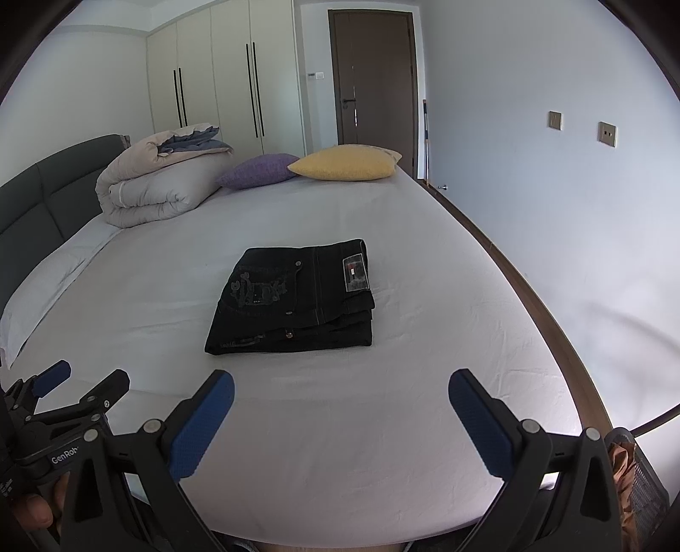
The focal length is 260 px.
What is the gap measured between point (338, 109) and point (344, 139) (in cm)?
41.7

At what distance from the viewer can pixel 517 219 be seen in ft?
4.36

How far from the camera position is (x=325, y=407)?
282 millimetres

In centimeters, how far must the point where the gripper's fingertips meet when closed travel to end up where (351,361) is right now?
20.8

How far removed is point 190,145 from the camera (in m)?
1.06

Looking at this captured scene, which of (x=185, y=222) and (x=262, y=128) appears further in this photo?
(x=262, y=128)

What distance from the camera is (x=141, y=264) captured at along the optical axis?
65.5 centimetres

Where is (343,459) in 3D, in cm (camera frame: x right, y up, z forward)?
(0.5, -17.0, 22.9)

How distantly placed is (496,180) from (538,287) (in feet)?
2.69

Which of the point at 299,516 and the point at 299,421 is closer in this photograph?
the point at 299,516

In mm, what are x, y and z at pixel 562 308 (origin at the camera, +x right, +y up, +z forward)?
(1163, -78, 991)

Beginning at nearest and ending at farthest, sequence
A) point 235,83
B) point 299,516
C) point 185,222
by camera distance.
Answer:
point 299,516 → point 185,222 → point 235,83

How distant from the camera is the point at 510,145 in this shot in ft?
3.94

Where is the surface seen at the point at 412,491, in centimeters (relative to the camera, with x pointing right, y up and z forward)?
(7.2, -19.1, 19.2)

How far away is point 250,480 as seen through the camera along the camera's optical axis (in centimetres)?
21.1

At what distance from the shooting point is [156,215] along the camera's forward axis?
1027 millimetres

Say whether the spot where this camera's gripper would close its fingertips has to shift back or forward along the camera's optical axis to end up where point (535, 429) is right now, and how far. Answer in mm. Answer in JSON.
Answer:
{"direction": "back", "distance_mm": 67}

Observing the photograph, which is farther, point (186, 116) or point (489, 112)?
point (186, 116)

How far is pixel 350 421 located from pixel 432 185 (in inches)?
123.40

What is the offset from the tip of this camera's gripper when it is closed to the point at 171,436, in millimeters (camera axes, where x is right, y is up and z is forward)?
(-57, -11, -65)

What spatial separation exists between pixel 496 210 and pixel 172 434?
2.02m

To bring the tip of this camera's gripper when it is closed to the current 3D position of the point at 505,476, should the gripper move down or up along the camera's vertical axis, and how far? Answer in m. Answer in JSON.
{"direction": "down", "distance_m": 0.024}

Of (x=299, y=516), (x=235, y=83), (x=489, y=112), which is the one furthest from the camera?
(x=235, y=83)

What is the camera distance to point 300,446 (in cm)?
24.4

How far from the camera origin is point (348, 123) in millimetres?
2786

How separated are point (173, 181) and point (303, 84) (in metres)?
2.24

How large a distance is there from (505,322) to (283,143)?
112.51 inches
